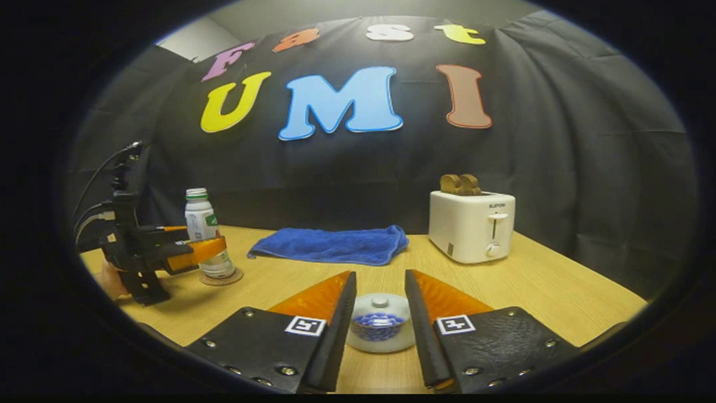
[INFO] nearer to lens (the spot at column 418, row 267 / the spot at column 281, row 100): the spot at column 418, row 267
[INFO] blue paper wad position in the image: not in this picture
[INFO] viewer distance to the blue towel: 447 millimetres
[INFO] depth at the spot at column 316, row 49: 552 millimetres
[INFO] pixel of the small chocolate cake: not in frame
